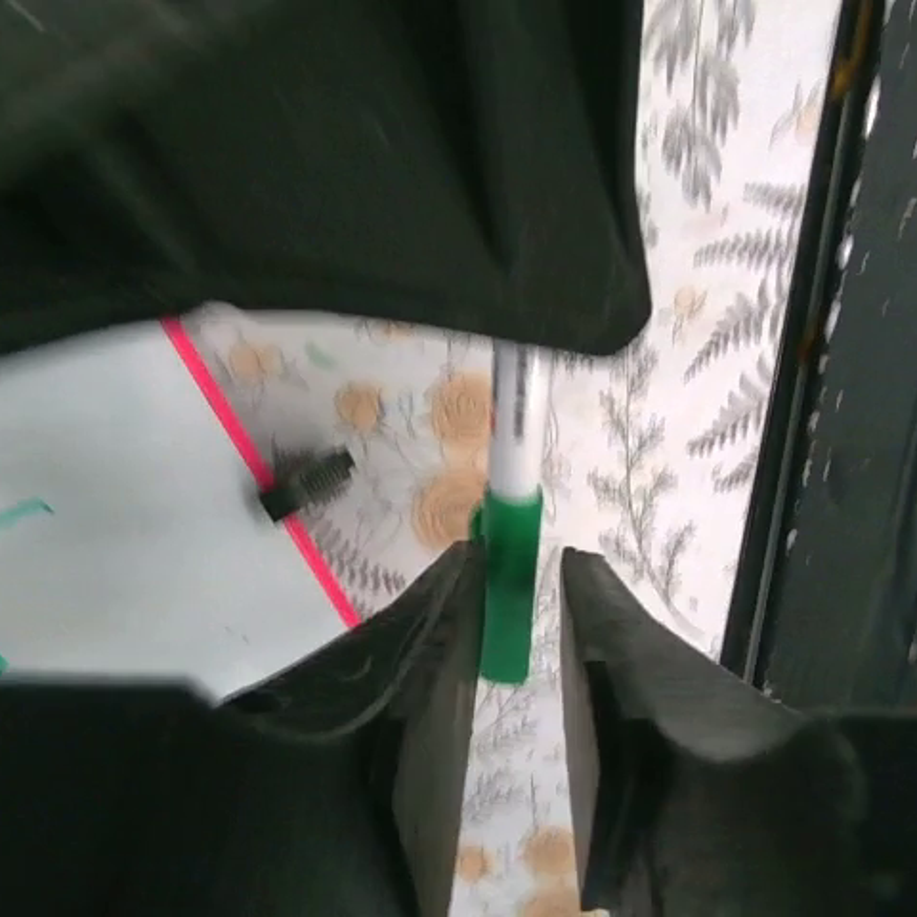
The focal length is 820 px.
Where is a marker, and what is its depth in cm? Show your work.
Position in the image: (507, 524)
Edge pixels: (479, 511), (542, 516)
Span in the image = sqrt((542 - 479)**2 + (516 - 511)**2) = 63 px
Physical span ~ 1.1 cm
Depth = focal length * physical span / span in the image = 820 * 1.1 / 63 = 14.3 cm
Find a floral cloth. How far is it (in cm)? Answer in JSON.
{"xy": [377, 386], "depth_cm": 30.5}
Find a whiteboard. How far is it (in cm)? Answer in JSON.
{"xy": [6, 530], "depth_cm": 22.9}
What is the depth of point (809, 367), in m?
0.311
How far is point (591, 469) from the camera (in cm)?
32.0
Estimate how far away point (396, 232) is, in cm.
9.3
